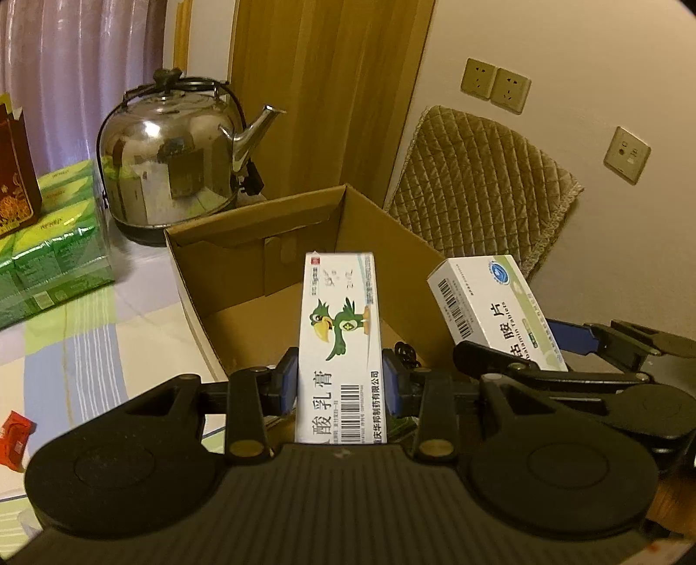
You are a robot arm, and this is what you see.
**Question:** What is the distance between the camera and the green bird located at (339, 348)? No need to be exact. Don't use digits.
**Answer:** Six inches.

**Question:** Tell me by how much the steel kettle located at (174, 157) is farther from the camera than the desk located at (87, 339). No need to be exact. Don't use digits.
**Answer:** Four inches.

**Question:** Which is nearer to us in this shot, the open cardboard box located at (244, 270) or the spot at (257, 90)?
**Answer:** The open cardboard box located at (244, 270).

